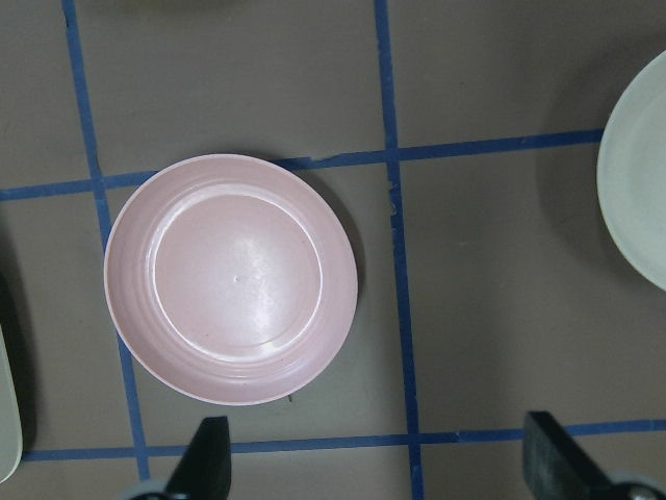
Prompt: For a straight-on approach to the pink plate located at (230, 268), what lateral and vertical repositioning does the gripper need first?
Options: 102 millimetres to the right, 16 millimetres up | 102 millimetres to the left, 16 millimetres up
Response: 102 millimetres to the left, 16 millimetres up

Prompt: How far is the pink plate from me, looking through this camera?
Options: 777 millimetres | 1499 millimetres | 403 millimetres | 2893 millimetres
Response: 403 millimetres

